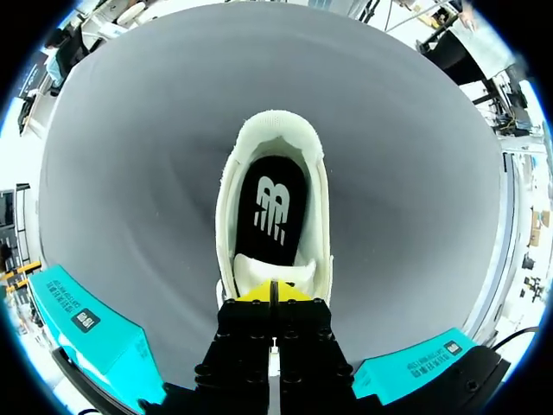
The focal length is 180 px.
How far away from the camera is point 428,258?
0.704 feet

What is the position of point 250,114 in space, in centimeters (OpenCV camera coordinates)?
(-2.9, -11.4, 19.2)

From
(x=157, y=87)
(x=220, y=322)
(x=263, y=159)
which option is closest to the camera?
(x=220, y=322)

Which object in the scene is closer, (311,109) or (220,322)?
(220,322)

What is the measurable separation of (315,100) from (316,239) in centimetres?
17.2

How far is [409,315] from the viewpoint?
22.2 centimetres

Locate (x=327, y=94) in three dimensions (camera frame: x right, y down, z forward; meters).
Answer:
(0.067, -0.150, 0.192)

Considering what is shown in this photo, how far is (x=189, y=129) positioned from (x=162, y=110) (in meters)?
0.062

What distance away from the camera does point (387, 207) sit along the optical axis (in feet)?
0.674

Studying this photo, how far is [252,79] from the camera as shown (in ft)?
0.617

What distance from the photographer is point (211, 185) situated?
0.647ft

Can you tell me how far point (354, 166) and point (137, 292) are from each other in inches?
14.16

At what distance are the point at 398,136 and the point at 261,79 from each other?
0.202 m

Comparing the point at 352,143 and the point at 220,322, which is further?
the point at 352,143

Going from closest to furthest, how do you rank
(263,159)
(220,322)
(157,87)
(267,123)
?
(220,322) < (267,123) < (263,159) < (157,87)

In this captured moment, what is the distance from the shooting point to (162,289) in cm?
20.5

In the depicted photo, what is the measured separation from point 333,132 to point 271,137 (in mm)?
132

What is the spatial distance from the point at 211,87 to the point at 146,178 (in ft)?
0.478

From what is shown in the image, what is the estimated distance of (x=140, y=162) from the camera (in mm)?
191

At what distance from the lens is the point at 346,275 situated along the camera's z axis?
0.690 ft

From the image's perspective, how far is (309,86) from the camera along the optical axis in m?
0.191

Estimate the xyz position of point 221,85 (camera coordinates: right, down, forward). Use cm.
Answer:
(-6.9, -16.3, 18.7)
